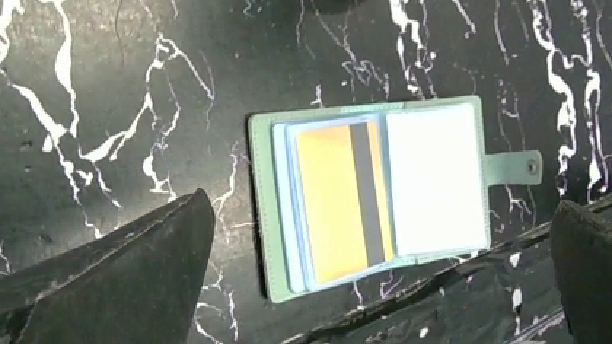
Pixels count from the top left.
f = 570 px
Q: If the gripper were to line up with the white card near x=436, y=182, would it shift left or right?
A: Going by the photo, right.
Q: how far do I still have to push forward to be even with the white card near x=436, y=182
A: Still 5.2 inches.
